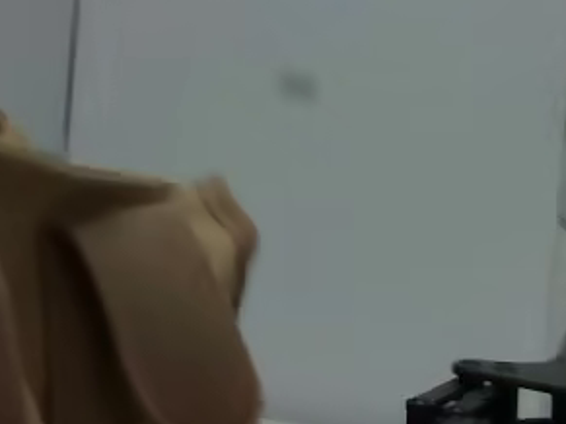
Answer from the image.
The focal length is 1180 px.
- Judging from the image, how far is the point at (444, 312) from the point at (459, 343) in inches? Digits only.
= 1.0
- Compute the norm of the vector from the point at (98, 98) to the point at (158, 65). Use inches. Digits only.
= 2.6
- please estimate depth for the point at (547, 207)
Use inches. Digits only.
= 33.9
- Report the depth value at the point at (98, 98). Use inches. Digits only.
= 40.3
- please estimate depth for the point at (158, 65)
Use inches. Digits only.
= 39.2
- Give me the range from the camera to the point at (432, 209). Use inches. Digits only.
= 35.3
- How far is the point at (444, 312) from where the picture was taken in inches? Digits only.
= 35.4
